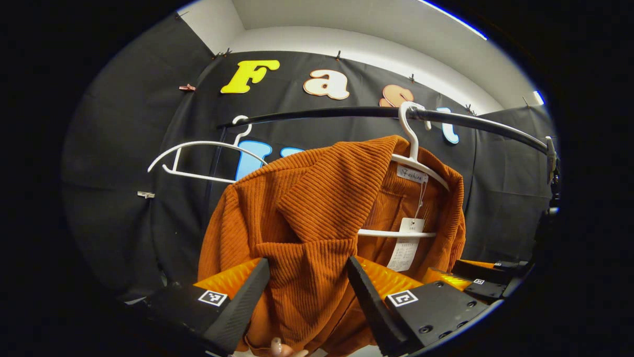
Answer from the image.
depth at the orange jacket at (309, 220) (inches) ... 5.5
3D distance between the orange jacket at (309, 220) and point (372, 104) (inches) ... 32.9
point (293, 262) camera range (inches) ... 5.2
